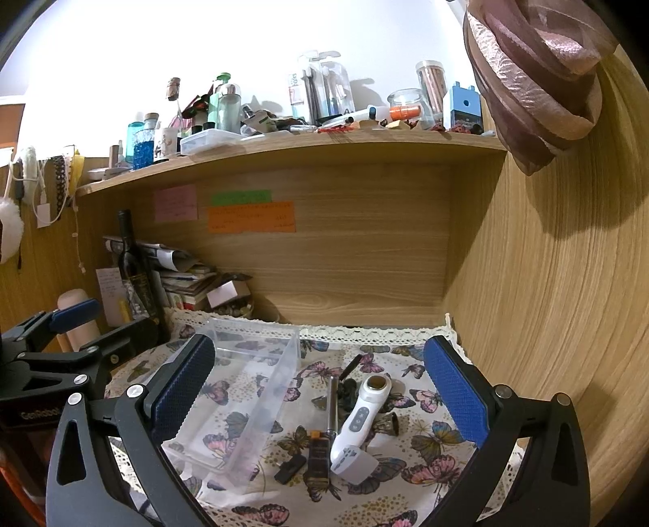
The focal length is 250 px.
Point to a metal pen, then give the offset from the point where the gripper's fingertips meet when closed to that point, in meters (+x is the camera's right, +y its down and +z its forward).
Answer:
[333, 403], offset (0.019, 0.142, 0.168)

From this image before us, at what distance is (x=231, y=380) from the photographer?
0.360 meters

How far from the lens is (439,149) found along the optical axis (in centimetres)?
26.7

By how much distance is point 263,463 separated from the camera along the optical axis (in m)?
0.218

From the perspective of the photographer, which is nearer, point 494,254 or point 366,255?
point 494,254

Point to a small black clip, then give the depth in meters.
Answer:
[290, 468], 0.214 meters

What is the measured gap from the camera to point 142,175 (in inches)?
11.68

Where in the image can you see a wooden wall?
[547,304]

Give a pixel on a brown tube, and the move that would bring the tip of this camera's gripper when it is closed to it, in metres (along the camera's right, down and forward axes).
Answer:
(319, 456), offset (0.000, 0.176, 0.097)

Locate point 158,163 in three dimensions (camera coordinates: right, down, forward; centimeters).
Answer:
(-23.2, -15.3, 28.7)

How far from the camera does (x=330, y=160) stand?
38.7cm

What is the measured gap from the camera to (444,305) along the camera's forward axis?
47.8 centimetres

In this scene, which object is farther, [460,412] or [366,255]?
[366,255]

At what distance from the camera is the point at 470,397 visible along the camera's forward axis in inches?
2.57

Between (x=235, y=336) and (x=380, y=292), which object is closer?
(x=235, y=336)

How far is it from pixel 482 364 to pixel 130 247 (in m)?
0.642

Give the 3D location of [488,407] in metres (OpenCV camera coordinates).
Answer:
(0.053, 0.043, 0.056)

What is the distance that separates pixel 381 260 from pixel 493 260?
249mm

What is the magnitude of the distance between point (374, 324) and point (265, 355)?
0.251m

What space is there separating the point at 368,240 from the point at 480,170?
259 mm

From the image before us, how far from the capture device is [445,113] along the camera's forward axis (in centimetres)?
28.3
